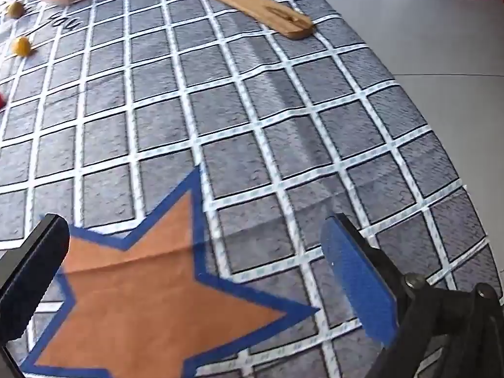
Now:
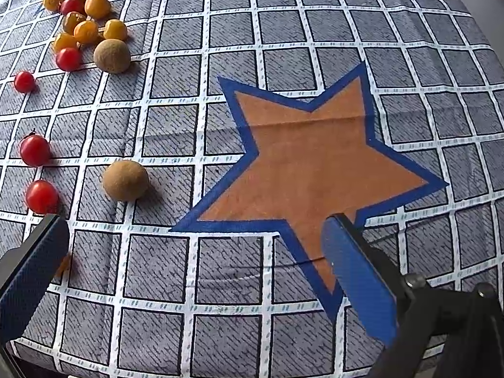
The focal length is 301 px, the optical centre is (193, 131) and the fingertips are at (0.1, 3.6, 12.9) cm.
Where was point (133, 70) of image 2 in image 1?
out of view
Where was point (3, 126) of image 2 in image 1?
out of view
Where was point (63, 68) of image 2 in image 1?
out of view
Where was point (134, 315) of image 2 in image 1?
out of view
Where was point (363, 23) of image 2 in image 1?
[204, 108]
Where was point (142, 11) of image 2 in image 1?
out of view
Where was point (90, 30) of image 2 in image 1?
out of view
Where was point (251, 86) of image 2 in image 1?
[68, 223]
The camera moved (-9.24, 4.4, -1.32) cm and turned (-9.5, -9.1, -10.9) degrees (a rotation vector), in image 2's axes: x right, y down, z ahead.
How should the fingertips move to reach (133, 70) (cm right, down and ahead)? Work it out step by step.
Same point in image 1: out of view, so can't triangulate
Depth by eye ~ 22.0 cm
Right of the camera ~ -4.5 cm
Down from the camera ~ -4.6 cm
From the fingertips = (right, down, depth) - fingertips = (-4.5, -4.6, 22.0) - (0.1, 3.6, 12.9) = (-4.6, -8.2, 9.1) cm
Between the fingers? no
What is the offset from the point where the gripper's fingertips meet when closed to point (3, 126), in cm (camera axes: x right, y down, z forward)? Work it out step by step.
Same point in image 1: out of view, so can't triangulate
Depth by eye ~ 22.4 cm
Right of the camera ~ -16.5 cm
Down from the camera ~ -0.4 cm
From the fingertips = (right, down, depth) - fingertips = (-16.5, -0.4, 22.4) - (0.1, 3.6, 12.9) = (-16.6, -4.0, 9.5) cm
Between the fingers? no
